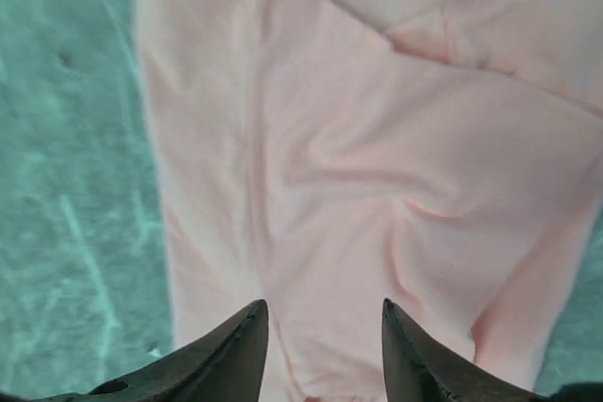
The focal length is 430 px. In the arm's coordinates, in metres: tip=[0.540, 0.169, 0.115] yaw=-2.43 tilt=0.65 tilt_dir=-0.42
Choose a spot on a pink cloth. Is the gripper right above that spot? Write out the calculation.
Pink cloth: pixel (359, 152)
Going straight down, the gripper lands at: (383, 244)
Gap right in the image ≈ -0.014 m
Gap up in the image ≈ 0.049 m
Image right, in the arm's axes = (cos(yaw), sin(yaw)) = (cos(-2.43), sin(-2.43)) = (-0.757, -0.653)
Image up, in the arm's axes = (-sin(yaw), cos(yaw)) = (0.653, -0.757)
Move = gap right × image right + gap up × image up = -0.014 × (-0.757, -0.653) + 0.049 × (0.653, -0.757) = (0.043, -0.028) m
Target = tip + move = (0.540, 0.169) + (0.043, -0.028) = (0.583, 0.141) m
Distance to move = √(0.043² + (-0.028)²) = 0.051 m
Lined up (within 0.02 m)? 0.051 ≥ 0.02, so no
